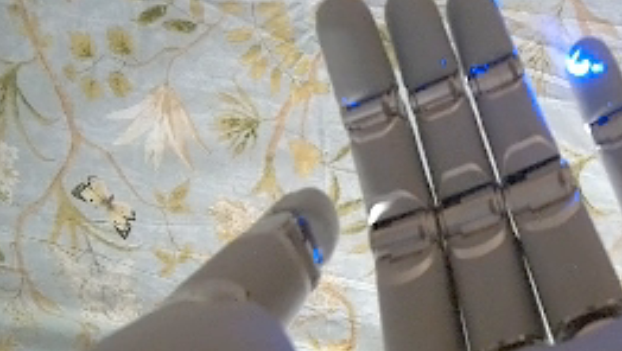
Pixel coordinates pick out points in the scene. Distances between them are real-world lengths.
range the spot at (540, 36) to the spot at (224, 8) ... 13.6 inches
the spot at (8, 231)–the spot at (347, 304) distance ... 18.6 inches
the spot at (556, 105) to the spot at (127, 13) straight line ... 19.3 inches
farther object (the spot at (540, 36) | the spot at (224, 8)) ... the spot at (224, 8)
